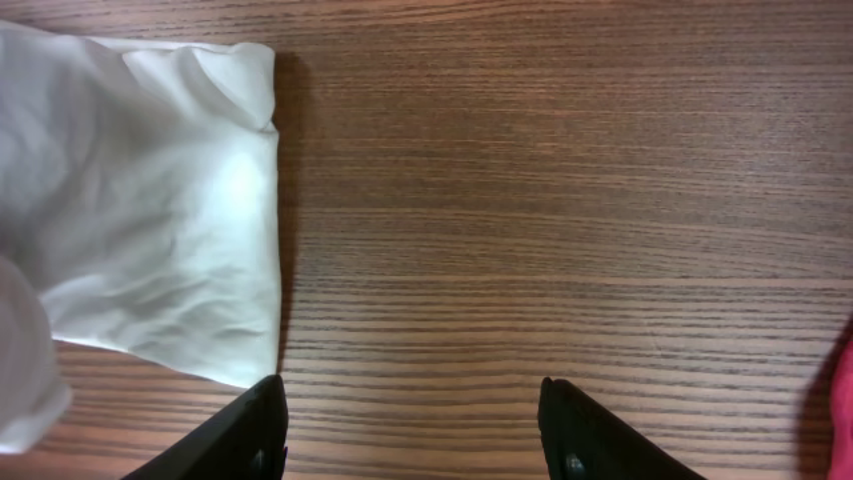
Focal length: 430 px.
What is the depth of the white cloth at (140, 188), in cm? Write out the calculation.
Actual size ≈ 17.3 cm
Edges: (140, 42), (140, 356)
Apparent size = 356 - 42 = 314 px
Distance = focal length * actual size / apparent size = 430 * 17.3 / 314 = 23.7 cm
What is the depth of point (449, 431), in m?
0.240
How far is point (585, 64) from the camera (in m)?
0.186
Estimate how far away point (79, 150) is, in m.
0.225
